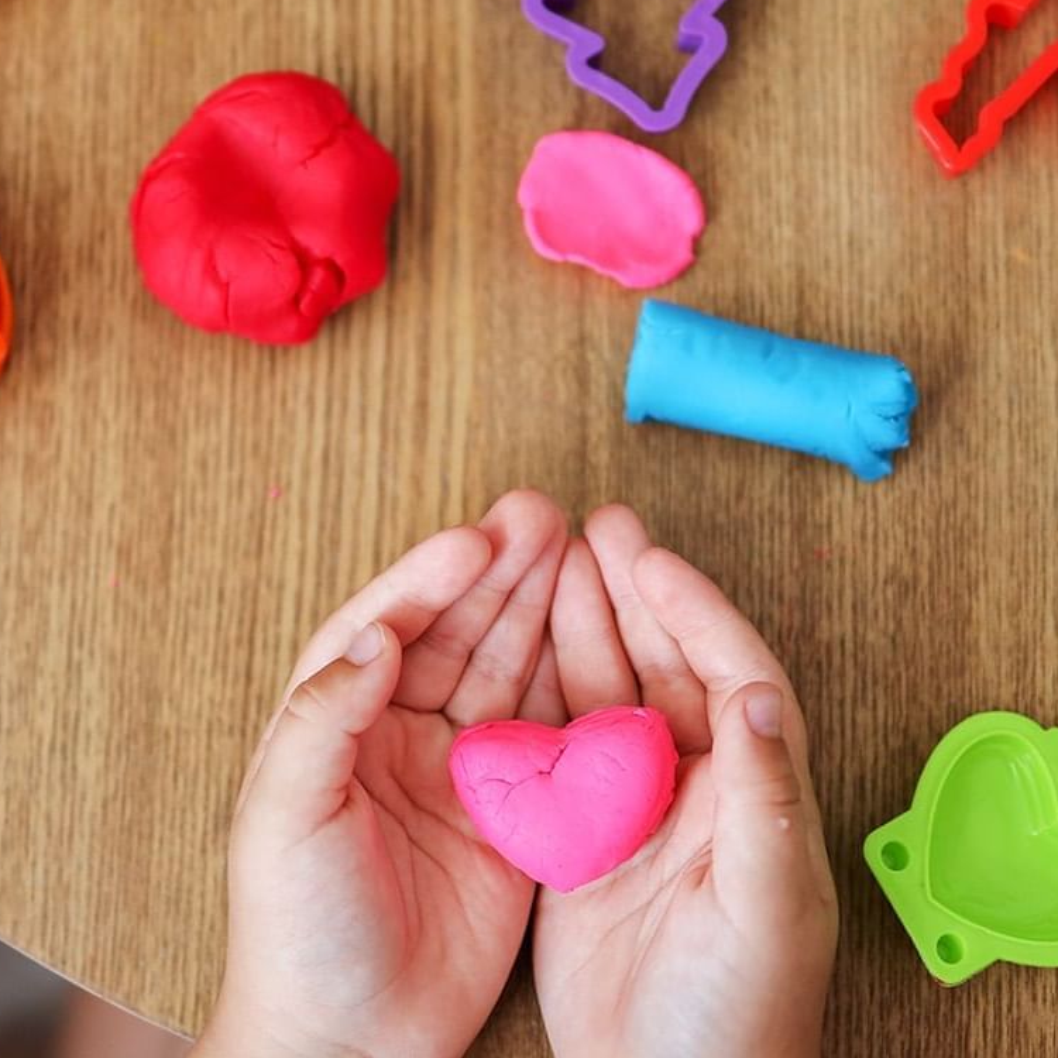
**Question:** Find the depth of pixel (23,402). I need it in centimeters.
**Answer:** 47.5 cm

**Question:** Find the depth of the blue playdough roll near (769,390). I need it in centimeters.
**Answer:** 45.5 cm

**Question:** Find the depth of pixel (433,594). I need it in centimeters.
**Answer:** 44.7 cm

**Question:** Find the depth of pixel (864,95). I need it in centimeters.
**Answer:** 48.4 cm

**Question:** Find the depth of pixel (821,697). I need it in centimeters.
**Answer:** 46.0 cm

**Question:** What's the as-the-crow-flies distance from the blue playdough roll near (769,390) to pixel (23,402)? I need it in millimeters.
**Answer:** 155 mm

